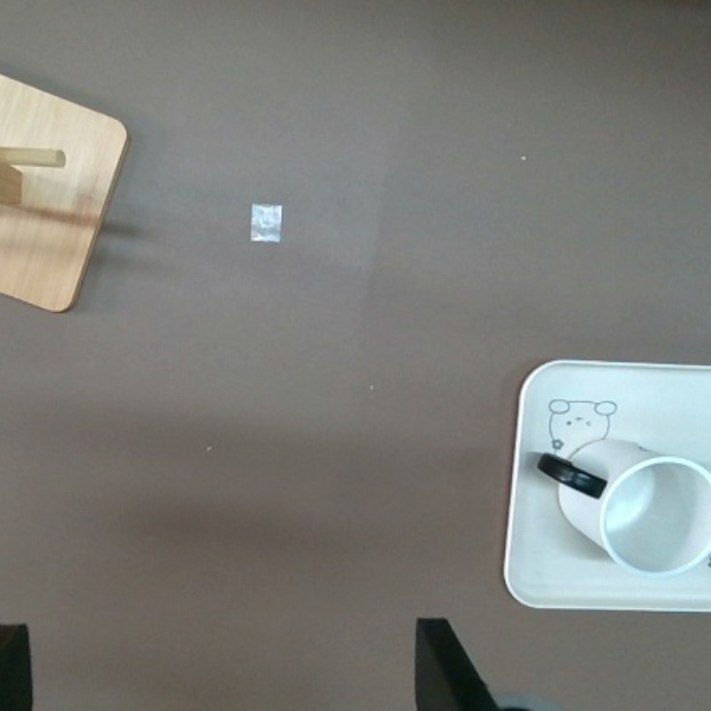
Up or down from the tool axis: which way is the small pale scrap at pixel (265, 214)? up
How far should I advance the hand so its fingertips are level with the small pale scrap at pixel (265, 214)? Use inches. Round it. 15 in
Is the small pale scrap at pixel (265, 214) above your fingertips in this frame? yes
